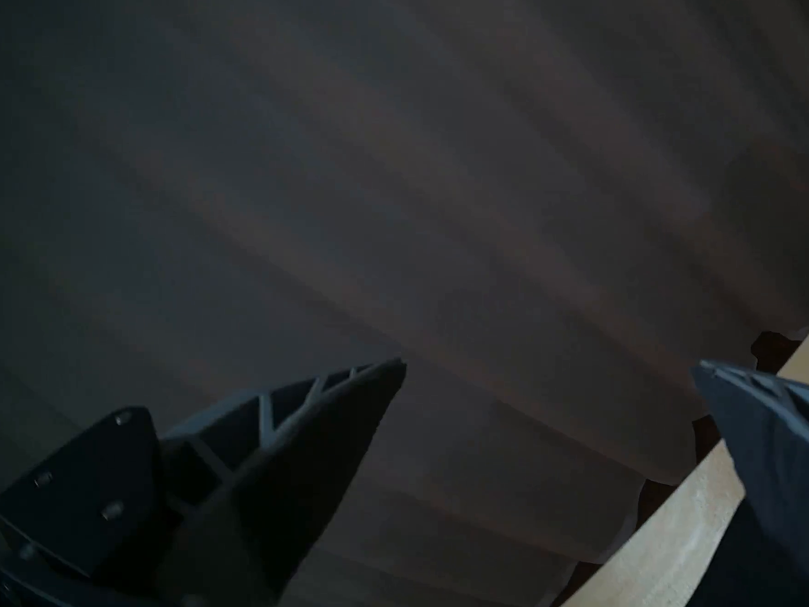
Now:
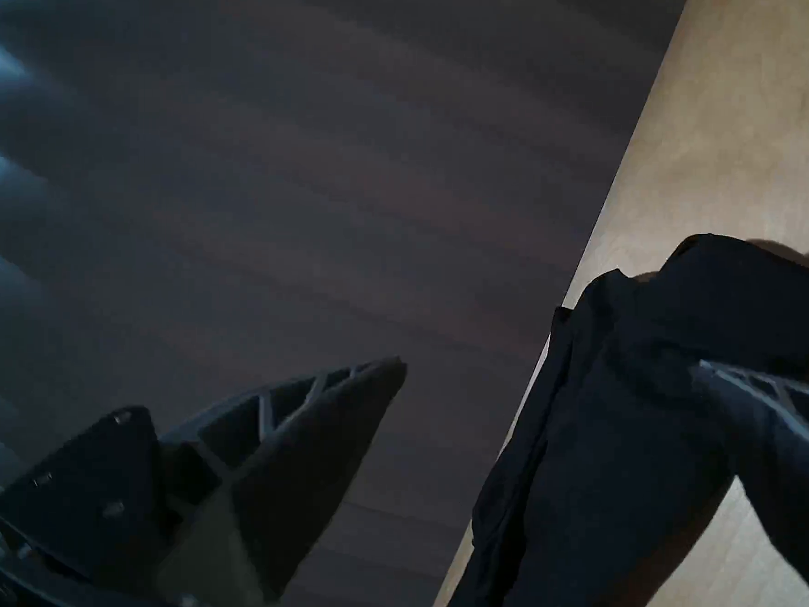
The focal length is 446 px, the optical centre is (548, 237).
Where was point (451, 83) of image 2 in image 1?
[505, 19]
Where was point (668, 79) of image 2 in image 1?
out of view
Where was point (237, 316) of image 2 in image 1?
[112, 240]
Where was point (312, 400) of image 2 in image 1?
on the gripper
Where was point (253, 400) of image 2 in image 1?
on the gripper
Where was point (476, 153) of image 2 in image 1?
[505, 121]
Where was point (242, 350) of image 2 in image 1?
[111, 288]
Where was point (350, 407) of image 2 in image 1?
on the gripper
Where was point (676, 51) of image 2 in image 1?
out of view
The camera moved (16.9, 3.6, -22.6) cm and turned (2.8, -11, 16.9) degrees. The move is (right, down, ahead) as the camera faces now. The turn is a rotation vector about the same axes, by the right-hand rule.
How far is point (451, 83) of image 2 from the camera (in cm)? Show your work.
Match in image 1: (505, 19)
Lens distortion: small
With the camera's turn undone = (505, 19) rotated by (-2.8, 11, -16.9) degrees = (533, 56)
Disparity in x = 533 - 451 = 82 px
Pixels from centre = 533 - 548 = -15 px
Depth = (focal length * move right - pixels from centre * move ahead) / disparity = (446 * 16.9 - (-15) * (-22.6)) / 82 = (7537.4 - 339) / 82 = 7198.4 / 82 = 87.8 cm
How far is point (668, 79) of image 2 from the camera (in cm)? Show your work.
Match in image 1: out of view, so can't triangulate
Depth by eye: about 40.5 cm
